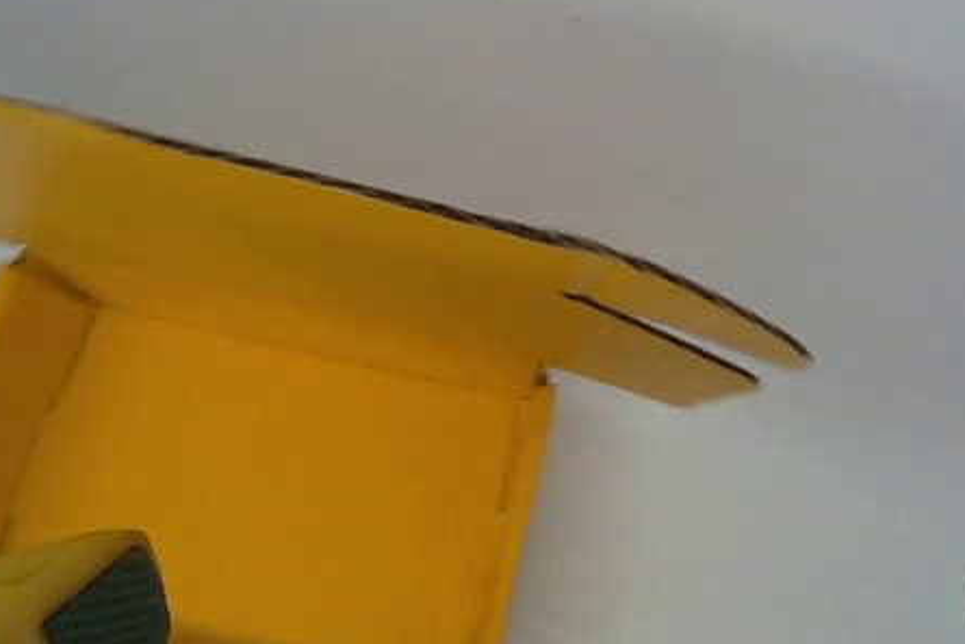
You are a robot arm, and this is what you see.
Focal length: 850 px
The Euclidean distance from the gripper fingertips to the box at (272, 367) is 18.4 cm.
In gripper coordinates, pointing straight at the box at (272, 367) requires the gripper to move down.
